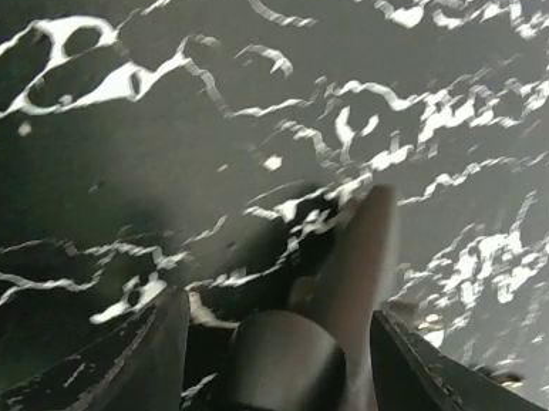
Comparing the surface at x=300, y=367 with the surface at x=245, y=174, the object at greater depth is the surface at x=245, y=174.
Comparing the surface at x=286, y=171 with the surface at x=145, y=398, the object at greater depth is the surface at x=286, y=171.
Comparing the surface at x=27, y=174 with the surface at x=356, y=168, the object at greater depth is the surface at x=356, y=168.
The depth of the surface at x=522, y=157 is 412 mm.
